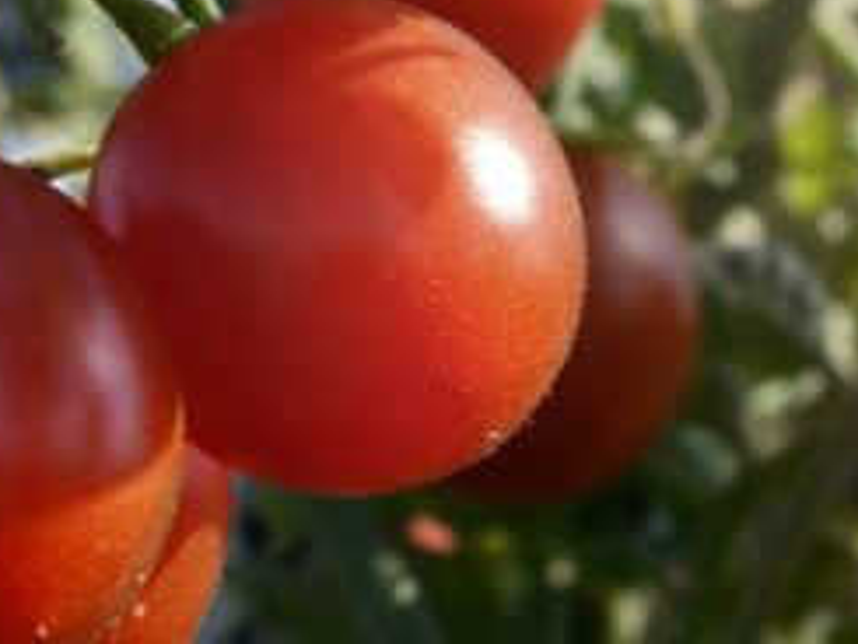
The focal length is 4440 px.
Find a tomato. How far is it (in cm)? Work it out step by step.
Pixel: (344, 243)
Edge pixels: (215, 26), (474, 456)
Size in the image = √((474 − 215)² + (456 − 26)²) = 502 px
Real size ≈ 3.4 cm
Distance = focal length × real size ÷ size in the image = 4440 × 3.4 ÷ 502 = 30.1 cm
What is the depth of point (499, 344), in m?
0.304
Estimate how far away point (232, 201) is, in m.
0.300
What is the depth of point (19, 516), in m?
0.290
